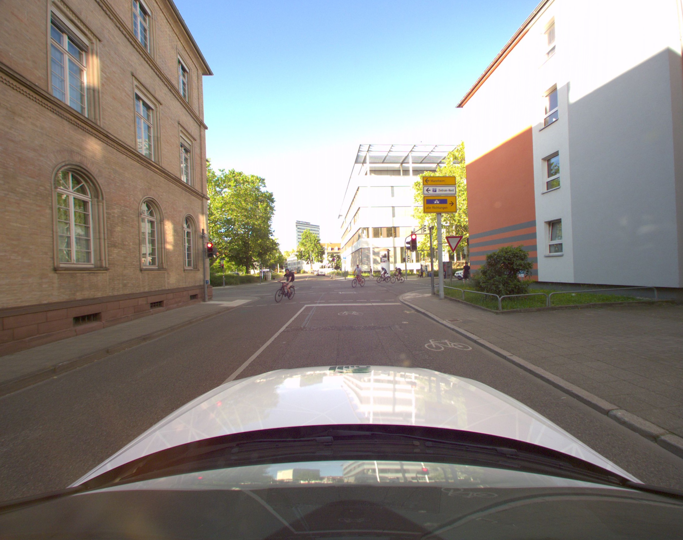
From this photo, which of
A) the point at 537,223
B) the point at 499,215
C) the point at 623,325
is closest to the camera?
the point at 623,325

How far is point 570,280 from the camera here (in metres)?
10.3

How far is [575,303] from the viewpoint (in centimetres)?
757

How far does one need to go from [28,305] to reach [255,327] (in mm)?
4879

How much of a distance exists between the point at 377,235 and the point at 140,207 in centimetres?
4509

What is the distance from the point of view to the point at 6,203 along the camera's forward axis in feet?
17.8

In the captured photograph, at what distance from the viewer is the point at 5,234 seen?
537cm

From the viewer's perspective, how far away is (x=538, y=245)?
461 inches

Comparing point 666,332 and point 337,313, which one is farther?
point 337,313

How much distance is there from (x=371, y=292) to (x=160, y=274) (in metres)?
11.2

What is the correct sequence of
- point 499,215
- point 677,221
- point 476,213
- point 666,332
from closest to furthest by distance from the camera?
1. point 666,332
2. point 677,221
3. point 499,215
4. point 476,213

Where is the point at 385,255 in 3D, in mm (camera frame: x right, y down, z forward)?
(5575, -1817, 36143)

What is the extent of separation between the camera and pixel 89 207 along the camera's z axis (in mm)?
7692

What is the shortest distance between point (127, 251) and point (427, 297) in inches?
480

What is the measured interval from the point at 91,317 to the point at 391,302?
1044 cm

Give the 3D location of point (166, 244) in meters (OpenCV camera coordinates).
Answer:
(-7.74, -1.03, 11.01)

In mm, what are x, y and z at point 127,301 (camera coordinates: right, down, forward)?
(-7363, 1109, 8607)

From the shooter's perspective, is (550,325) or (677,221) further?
(677,221)

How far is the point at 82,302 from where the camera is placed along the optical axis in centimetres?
699

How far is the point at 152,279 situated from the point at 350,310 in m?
7.82

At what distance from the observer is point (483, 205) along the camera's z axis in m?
15.6

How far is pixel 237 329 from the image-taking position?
7.33 meters

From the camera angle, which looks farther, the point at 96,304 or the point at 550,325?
the point at 96,304
